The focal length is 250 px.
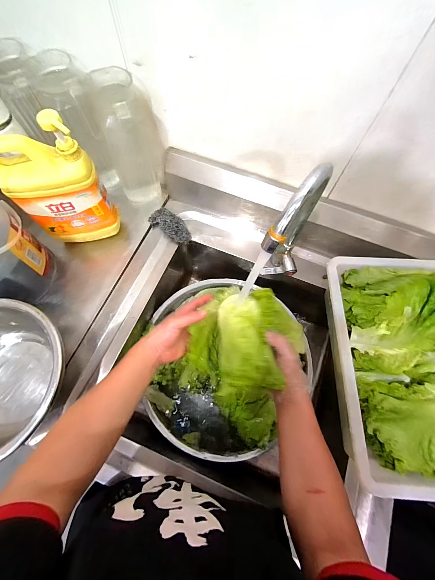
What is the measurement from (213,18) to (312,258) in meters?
0.42

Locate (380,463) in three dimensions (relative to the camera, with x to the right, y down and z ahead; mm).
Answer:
(248, 263, 379)

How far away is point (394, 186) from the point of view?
41.7cm

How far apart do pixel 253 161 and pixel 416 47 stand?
253 mm

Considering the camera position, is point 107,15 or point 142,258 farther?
point 142,258

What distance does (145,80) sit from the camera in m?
0.41

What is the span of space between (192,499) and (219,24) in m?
0.59

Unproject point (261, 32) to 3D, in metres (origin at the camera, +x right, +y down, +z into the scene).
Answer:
(0.054, -0.319, 0.309)

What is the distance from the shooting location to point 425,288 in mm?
402

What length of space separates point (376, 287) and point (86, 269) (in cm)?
56.2

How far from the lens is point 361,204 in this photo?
0.47 meters

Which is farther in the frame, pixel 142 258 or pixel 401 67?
pixel 142 258

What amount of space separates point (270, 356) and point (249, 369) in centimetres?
5.7

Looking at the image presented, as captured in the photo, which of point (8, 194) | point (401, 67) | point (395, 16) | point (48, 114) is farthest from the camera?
point (8, 194)

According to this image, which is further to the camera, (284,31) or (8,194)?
(8,194)

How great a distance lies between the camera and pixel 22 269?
0.43 meters

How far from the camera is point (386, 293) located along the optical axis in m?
0.43

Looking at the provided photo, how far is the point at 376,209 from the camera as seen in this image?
46.5cm

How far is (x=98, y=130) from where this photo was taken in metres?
0.43

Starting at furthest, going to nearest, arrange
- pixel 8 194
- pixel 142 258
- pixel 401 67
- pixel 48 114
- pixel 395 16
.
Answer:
pixel 142 258 > pixel 8 194 > pixel 48 114 > pixel 401 67 > pixel 395 16

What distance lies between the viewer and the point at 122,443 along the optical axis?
0.42 m

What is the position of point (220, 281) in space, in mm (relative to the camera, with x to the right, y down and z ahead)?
(7, -21, 635)

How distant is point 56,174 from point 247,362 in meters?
0.40
